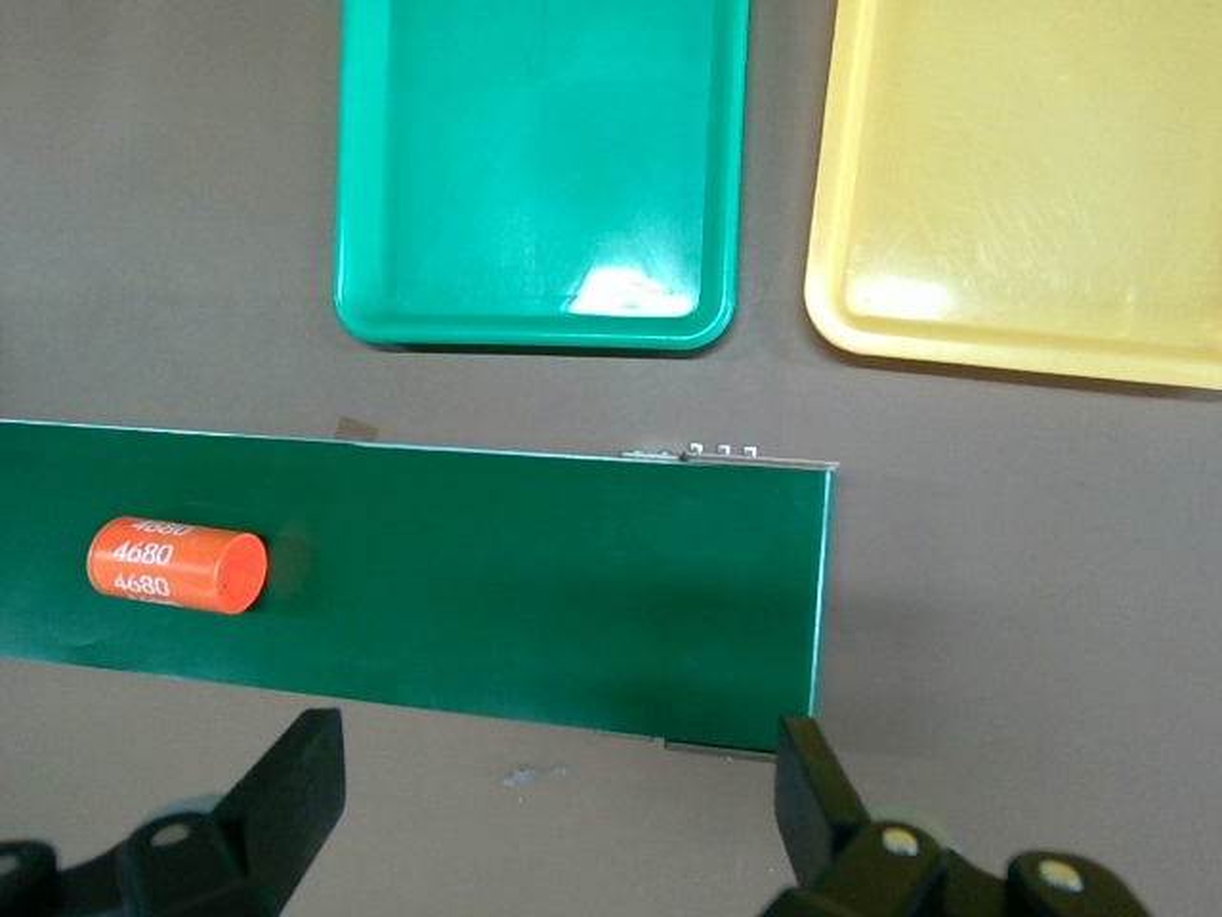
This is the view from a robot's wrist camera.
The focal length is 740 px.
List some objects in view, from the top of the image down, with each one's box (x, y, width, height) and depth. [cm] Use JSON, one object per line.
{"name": "yellow plastic tray", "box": [806, 0, 416, 388], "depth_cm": 42.1}
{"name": "green plastic tray", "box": [334, 0, 414, 350], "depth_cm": 47.2}
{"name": "green plastic tray", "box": [0, 422, 832, 327], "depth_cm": 39.6}
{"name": "orange cylinder", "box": [86, 518, 181, 97], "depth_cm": 41.2}

